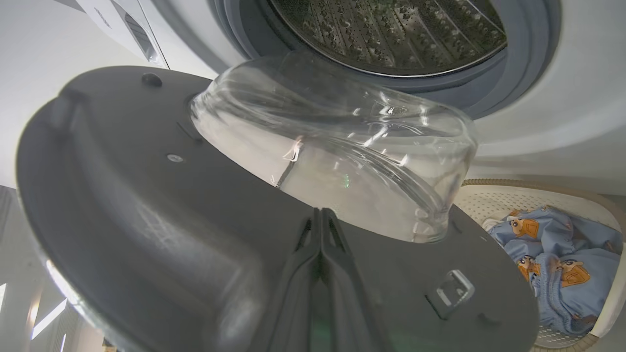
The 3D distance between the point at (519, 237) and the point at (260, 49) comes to 52 cm.
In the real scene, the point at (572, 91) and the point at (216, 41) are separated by 37 cm, point to point.
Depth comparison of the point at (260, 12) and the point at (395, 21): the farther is the point at (395, 21).
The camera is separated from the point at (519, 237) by 41 cm.
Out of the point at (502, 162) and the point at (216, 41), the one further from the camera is the point at (502, 162).
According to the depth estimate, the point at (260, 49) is 32 cm from the camera.
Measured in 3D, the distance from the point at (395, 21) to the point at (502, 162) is 35 cm.
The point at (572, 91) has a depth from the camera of 19 cm.
